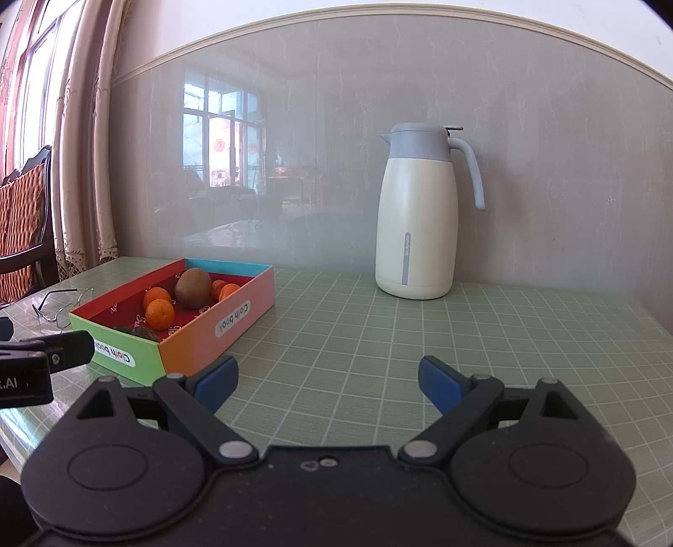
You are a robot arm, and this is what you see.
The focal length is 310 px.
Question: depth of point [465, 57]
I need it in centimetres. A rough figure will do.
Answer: Roughly 42 cm.

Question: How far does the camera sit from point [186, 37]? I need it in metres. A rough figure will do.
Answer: It's 0.54 m away.

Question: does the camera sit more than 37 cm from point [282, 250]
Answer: Yep

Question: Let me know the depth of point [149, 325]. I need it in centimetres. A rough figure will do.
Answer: The camera is 35 cm from point [149, 325].

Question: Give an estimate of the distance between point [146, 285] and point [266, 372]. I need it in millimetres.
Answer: approx 236 mm

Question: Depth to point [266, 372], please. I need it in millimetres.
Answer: Looks like 293 mm.

